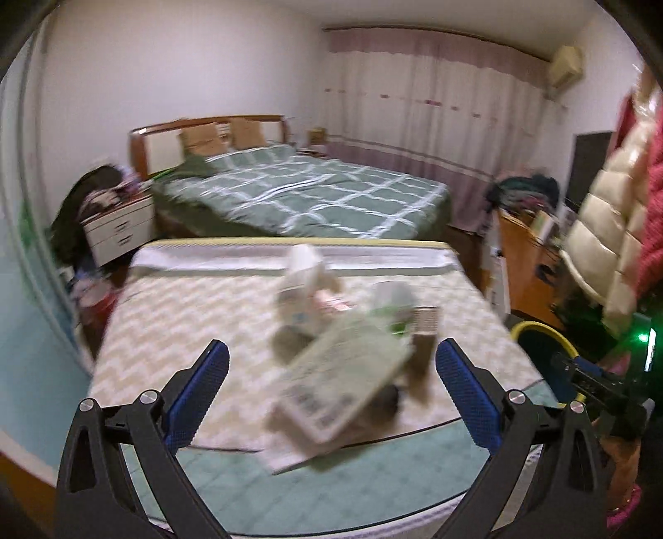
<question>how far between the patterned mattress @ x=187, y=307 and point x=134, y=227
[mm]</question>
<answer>About 1729 mm apart.</answer>
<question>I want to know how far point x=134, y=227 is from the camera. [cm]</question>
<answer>About 146.4 cm.</answer>
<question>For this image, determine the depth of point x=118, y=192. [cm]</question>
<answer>Its depth is about 131.3 cm.</answer>
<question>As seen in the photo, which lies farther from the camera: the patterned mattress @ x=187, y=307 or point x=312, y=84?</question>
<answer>That would be point x=312, y=84.</answer>
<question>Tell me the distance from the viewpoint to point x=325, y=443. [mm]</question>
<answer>Its depth is about 192 mm.</answer>
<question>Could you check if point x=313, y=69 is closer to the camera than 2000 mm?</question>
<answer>no</answer>
